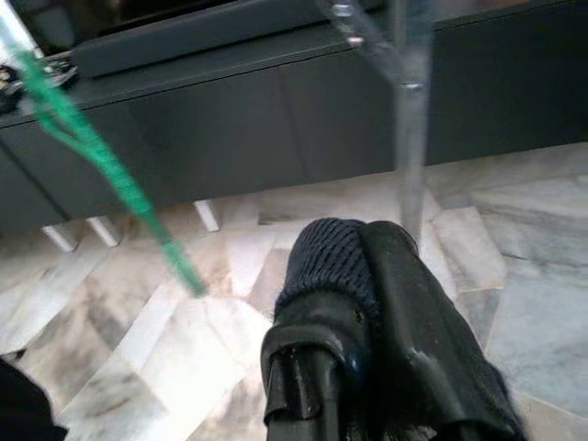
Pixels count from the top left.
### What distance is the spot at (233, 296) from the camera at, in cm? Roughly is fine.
Roughly 106 cm from the viewpoint.

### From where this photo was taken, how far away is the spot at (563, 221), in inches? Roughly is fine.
38 in.

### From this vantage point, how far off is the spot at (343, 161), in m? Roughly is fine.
I'd say 0.93 m.

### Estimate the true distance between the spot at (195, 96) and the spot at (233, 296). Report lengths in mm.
Just about 548 mm.

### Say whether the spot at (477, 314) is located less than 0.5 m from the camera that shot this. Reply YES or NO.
NO

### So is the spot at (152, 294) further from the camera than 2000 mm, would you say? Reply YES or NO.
NO

